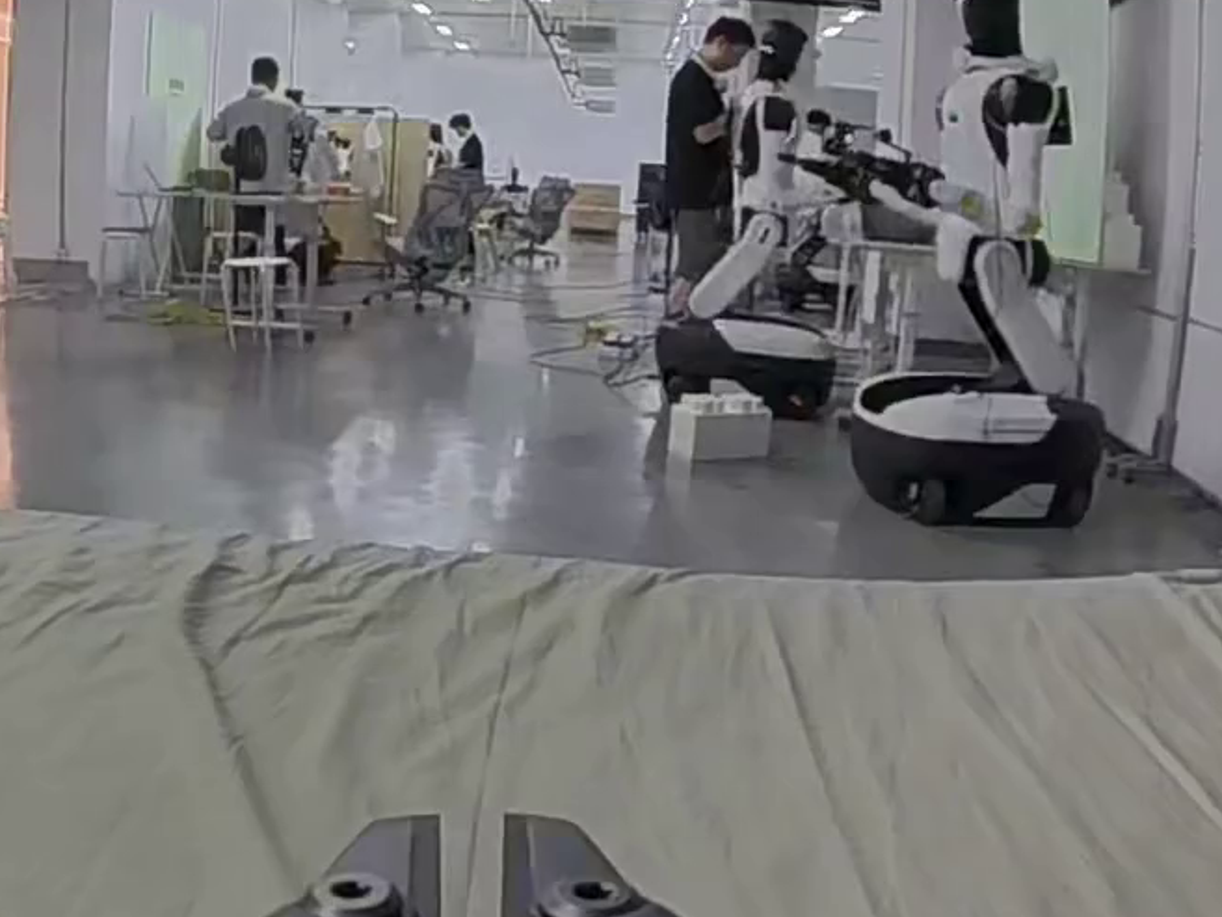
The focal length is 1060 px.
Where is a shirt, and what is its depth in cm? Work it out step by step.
Pixel: (696, 168)
Edge pixels: (697, 62), (697, 209)
Apparent size = 209 − 62 = 147 px
Physical size ≈ 65.9 cm
Distance from the camera = focal length × physical size ÷ apparent size = 1060 × 65.9 ÷ 147 = 475.2 cm
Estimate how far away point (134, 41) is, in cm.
675.4
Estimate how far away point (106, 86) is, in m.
6.59
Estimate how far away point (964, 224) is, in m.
2.64
